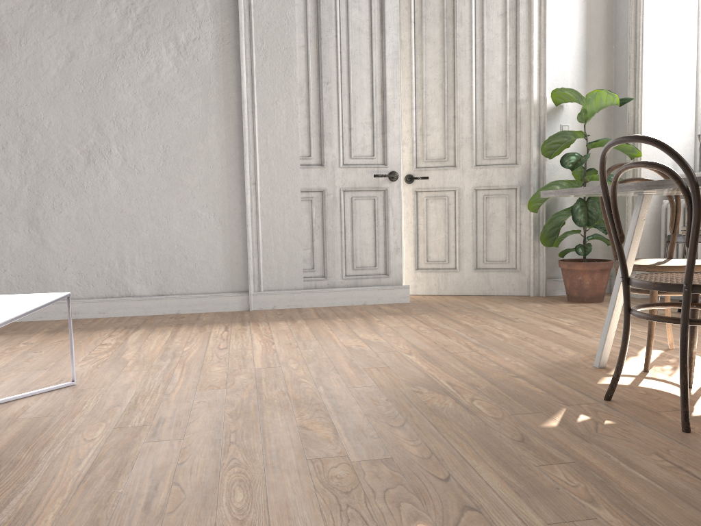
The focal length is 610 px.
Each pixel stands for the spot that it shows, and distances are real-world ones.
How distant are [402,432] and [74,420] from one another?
1.13 m

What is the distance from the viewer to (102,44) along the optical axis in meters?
4.24

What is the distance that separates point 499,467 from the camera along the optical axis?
1639 millimetres

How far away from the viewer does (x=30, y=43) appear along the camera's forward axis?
4.16 m

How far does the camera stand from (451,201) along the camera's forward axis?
5072 millimetres

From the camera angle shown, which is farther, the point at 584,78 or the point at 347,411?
the point at 584,78

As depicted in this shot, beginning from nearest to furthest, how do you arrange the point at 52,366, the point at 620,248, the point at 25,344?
the point at 620,248 → the point at 52,366 → the point at 25,344

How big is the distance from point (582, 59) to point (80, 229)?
4.08 m

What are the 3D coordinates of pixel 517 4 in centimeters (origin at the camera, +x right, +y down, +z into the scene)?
(132, -209, 482)

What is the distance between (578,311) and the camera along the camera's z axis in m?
4.14

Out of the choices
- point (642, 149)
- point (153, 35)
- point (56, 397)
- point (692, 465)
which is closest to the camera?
point (692, 465)

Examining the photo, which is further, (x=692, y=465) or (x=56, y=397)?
(x=56, y=397)

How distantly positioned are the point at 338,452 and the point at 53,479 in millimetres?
776

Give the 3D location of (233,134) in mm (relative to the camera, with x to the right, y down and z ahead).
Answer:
(-860, -978, 4446)

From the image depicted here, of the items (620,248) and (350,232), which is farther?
(350,232)

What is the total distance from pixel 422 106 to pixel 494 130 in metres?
0.63

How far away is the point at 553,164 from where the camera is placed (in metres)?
4.91

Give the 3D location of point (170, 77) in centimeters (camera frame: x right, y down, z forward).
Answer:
(-129, -137, 434)

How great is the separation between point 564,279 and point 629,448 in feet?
9.91

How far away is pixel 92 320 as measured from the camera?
13.9 feet

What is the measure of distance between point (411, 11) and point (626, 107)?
1893mm

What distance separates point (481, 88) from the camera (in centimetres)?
494

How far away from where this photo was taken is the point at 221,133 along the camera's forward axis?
175 inches
